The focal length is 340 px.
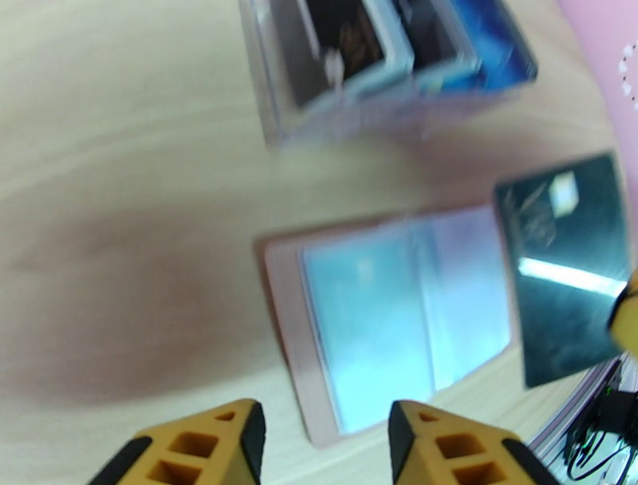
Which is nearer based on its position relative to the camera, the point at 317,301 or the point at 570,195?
the point at 570,195

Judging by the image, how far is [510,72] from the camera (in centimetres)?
12.0

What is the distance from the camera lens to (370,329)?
159mm

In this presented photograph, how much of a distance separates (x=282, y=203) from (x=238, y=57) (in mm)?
81

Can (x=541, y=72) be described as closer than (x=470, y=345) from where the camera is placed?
No

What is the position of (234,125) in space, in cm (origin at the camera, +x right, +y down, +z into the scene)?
(-4.0, -5.8, 14.5)

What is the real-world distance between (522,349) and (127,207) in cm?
17.2

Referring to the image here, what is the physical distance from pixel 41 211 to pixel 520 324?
20.6 centimetres

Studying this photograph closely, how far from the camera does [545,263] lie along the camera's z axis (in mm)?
96

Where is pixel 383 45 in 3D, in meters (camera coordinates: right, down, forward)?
(0.024, -0.079, 0.110)

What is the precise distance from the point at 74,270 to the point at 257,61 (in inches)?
5.26

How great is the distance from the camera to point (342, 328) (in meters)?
0.155

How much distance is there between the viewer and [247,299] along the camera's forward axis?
0.144 metres

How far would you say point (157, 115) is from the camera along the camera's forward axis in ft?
0.431

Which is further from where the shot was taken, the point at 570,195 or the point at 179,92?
the point at 179,92

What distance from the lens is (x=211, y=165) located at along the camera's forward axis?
0.141 metres

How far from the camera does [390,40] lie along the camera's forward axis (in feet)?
0.365

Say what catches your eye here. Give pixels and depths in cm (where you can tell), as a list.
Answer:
- dark credit card [562,263]: 9.3 cm
- clear slotted stand [383,57]
